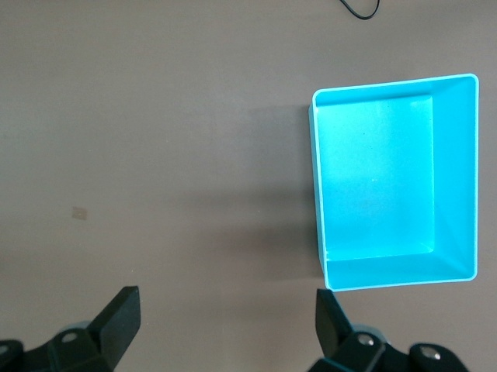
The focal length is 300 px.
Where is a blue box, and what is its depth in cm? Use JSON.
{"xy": [392, 182], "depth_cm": 55.4}
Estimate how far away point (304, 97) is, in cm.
54.2
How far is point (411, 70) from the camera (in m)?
0.530
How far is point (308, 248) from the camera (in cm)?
57.6
